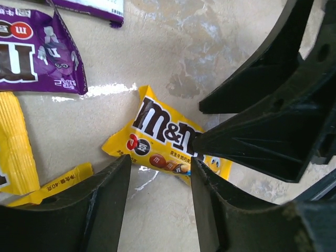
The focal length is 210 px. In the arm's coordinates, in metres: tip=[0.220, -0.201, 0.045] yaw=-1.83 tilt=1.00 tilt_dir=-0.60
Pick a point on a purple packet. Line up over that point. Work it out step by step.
Purple packet: pixel (37, 57)
Where the gripper would land: (153, 160)
Offset right in the picture ≈ -0.079 m
Offset up in the picture ≈ 0.065 m
Picture right, in the arm's axes = (cos(yaw), sin(yaw)) = (cos(-1.83), sin(-1.83)) = (-0.256, -0.967)
Picture up, in the arm's axes = (-sin(yaw), cos(yaw)) = (0.967, -0.256)
Move = offset right × picture right + offset up × picture up = -0.079 × (-0.256, -0.967) + 0.065 × (0.967, -0.256) = (0.083, 0.060) m
Target = tip + move = (0.220, -0.201) + (0.083, 0.060) = (0.303, -0.141) m
Length of the move = √(0.083² + 0.060²) = 0.102 m
Lined up to begin with (within 0.02 m)? 0.102 ≥ 0.02, so no
